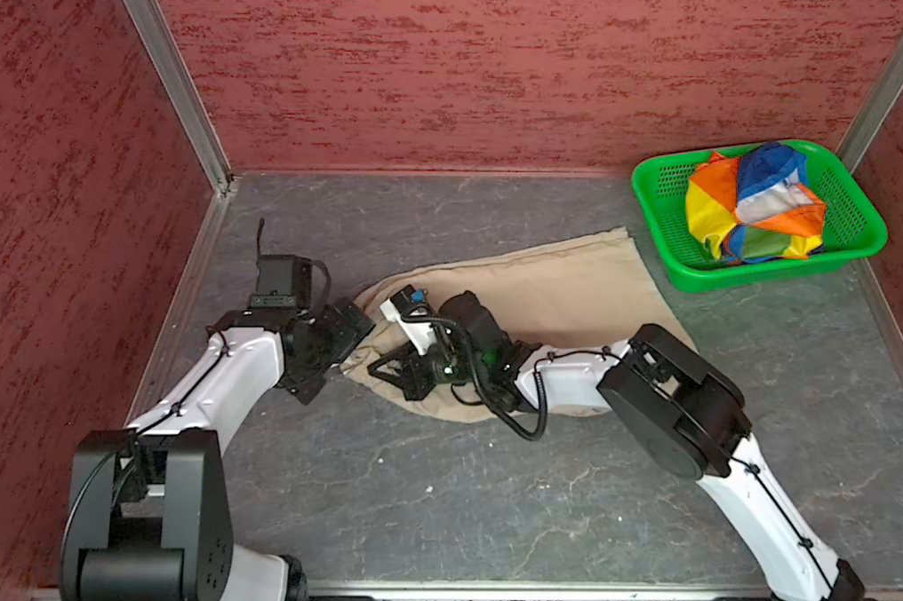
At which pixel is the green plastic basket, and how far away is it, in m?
(775, 213), 0.982 m
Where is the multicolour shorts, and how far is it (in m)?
(760, 204), 1.015 m
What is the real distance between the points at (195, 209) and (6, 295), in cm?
48.2
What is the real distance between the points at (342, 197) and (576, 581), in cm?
75.7
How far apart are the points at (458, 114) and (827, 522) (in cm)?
84.1
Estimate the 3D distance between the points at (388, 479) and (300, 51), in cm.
68.7
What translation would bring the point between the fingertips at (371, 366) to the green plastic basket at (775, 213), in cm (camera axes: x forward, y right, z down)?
4.3, 60.8, -22.4
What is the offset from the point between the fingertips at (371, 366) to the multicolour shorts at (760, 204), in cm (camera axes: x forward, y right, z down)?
7.7, 59.9, -24.0
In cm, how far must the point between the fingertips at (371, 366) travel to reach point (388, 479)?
16.0
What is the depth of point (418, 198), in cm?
120.6
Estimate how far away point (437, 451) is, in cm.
89.7
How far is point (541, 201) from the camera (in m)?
1.207
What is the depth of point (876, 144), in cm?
116.6
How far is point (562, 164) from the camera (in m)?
1.263
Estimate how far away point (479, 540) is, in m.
0.823
